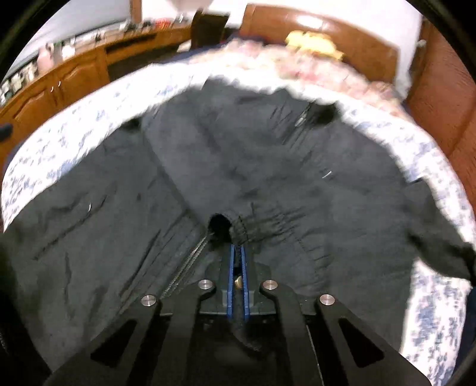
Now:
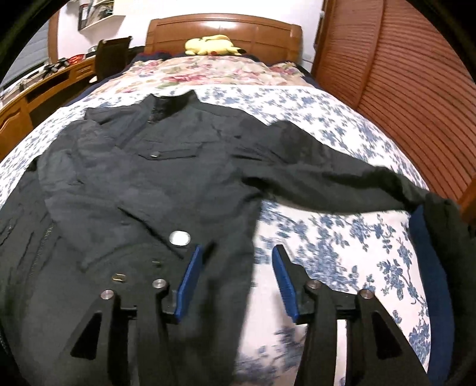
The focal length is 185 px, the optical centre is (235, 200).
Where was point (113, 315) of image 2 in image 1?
on the gripper
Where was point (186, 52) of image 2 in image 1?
[288, 44]
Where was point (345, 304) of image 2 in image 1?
on the gripper
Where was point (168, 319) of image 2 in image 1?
on the gripper
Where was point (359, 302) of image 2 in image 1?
on the gripper
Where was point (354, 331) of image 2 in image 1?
on the gripper
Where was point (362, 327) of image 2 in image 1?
on the gripper
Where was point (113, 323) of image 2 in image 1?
on the gripper
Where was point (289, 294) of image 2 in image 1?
on the gripper
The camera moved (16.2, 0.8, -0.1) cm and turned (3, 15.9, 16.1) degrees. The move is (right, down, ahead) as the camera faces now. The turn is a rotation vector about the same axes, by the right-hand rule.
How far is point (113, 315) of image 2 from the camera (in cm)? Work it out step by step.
Match in image 1: it moves with the camera, so can't triangulate
Depth by eye ≈ 4.7 cm
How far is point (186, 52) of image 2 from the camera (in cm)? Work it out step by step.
Match in image 1: (288, 44)
Lens distortion: too large to triangulate
Depth by eye ≈ 106.7 cm
